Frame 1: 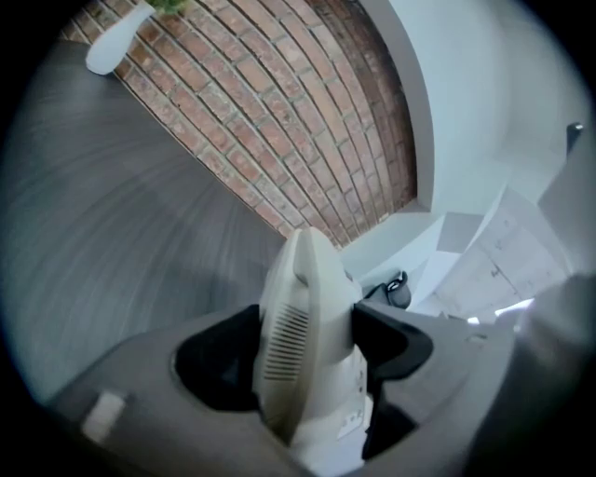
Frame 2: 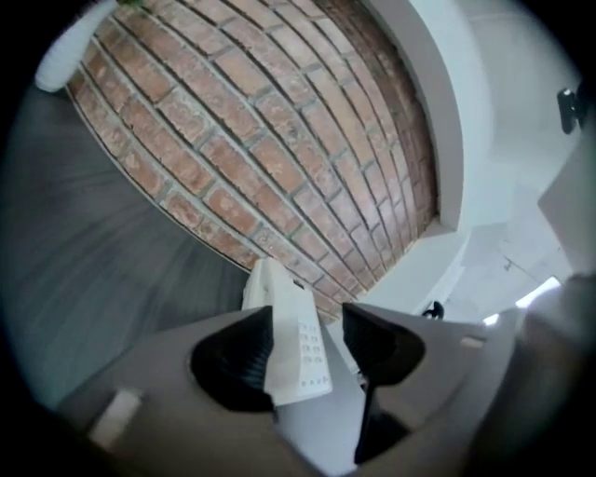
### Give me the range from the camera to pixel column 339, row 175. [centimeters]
30.0 cm

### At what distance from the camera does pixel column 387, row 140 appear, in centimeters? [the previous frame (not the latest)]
43.8 cm

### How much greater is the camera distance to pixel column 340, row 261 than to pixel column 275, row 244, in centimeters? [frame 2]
10.6 cm

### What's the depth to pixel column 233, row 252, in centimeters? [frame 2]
28.9 cm

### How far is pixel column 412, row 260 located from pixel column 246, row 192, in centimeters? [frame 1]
94.0 cm

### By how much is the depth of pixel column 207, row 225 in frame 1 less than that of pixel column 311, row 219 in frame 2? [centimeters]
7.8 cm

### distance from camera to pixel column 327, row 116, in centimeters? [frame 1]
35.3 cm

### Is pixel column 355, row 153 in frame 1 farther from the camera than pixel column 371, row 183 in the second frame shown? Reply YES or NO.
YES

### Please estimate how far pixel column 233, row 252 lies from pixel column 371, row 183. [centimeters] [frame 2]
38.2 cm

